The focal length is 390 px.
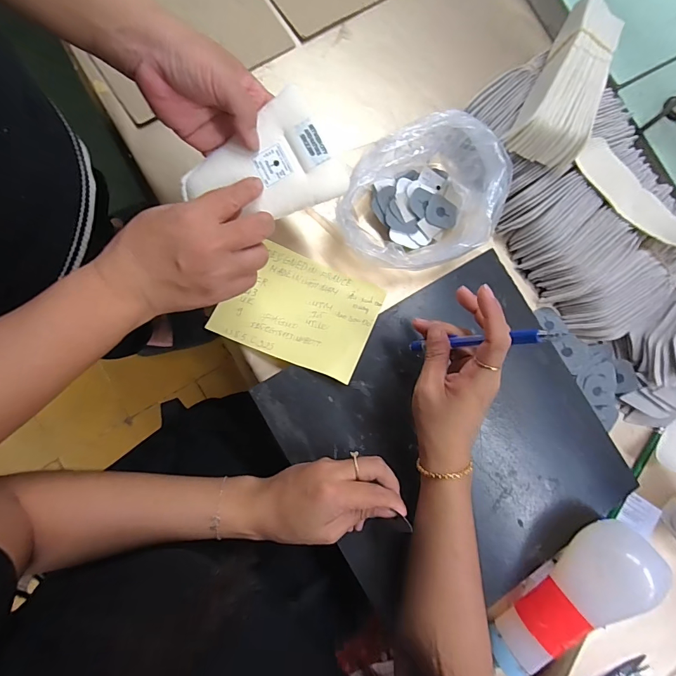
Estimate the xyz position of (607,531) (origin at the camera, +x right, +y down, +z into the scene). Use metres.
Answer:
(0.257, 0.185, 0.380)

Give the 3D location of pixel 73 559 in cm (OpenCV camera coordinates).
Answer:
(-20.1, 16.7, 29.4)

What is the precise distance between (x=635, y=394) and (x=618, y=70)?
1.271 ft

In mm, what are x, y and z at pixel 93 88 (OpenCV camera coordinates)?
(-263, -268, 407)

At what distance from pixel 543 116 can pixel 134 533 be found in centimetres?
51.8

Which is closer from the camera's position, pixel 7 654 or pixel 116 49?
pixel 7 654

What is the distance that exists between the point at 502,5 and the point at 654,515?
0.630m

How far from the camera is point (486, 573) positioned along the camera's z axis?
1.302ft

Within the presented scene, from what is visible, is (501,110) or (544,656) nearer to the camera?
(544,656)

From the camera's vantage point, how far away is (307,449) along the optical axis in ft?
1.238

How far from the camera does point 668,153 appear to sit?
467mm

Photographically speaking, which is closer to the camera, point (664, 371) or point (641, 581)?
point (641, 581)

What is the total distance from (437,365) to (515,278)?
187 mm

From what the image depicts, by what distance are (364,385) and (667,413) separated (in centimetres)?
33.5

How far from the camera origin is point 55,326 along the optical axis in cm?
24.8

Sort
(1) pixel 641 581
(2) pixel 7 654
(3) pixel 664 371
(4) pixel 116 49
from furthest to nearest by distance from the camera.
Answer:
(3) pixel 664 371
(1) pixel 641 581
(4) pixel 116 49
(2) pixel 7 654

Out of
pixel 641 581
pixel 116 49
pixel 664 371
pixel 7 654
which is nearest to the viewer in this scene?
pixel 7 654

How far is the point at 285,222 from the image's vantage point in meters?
0.421

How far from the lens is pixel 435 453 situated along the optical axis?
31.9 centimetres

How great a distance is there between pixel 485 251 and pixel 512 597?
14.40 inches

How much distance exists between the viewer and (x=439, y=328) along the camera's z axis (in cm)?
33.4

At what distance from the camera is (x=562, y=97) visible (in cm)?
36.9

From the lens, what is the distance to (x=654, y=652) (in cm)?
43.1
